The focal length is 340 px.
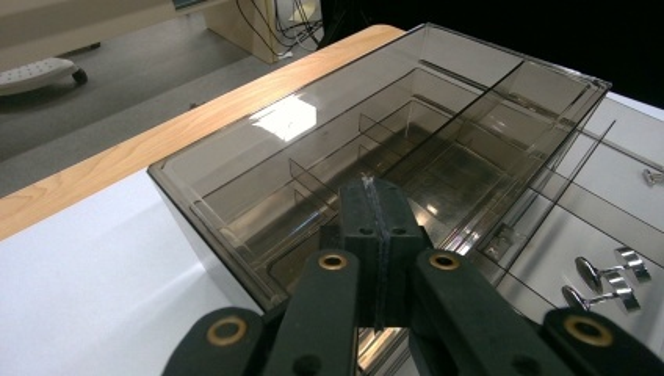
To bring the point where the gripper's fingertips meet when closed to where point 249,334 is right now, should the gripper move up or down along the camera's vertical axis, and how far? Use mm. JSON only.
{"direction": "down", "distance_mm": 17}

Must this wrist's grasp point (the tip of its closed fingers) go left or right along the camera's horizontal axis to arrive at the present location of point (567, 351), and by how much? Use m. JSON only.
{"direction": "right", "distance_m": 0.027}

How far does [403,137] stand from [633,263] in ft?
0.636

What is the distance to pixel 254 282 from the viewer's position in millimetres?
101

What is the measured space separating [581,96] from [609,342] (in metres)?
0.197

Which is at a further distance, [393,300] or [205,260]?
[205,260]

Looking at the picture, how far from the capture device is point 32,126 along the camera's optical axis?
131.0cm

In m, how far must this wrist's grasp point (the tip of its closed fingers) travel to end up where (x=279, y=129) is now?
0.115

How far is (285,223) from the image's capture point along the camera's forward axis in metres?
0.244

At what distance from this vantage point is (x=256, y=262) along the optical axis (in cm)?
12.1

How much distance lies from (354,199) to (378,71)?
18.0 centimetres

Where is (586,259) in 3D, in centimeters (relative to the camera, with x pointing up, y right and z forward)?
(-5.1, 18.1, 24.0)

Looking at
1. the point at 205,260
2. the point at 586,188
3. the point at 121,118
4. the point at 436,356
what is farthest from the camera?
the point at 121,118

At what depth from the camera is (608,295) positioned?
224mm

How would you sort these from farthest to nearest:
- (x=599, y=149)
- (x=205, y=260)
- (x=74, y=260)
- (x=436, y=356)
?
(x=599, y=149), (x=74, y=260), (x=205, y=260), (x=436, y=356)

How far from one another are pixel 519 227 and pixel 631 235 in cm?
8.3

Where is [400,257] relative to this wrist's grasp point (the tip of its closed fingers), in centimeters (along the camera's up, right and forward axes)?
(-0.9, 0.7, -3.1)

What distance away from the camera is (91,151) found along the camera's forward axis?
121.8cm

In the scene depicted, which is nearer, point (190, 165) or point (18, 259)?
point (190, 165)

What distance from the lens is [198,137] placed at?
0.358m

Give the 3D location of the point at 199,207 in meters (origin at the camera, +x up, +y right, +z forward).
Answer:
(-0.008, -0.056, 0.142)

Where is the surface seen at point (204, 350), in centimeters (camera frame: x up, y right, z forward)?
(-2.5, -2.0, 5.3)

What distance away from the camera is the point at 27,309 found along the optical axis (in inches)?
8.59

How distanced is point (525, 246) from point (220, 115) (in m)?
0.325

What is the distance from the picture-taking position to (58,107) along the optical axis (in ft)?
4.559

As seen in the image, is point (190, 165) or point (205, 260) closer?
point (190, 165)

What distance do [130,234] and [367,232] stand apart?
9.29 inches
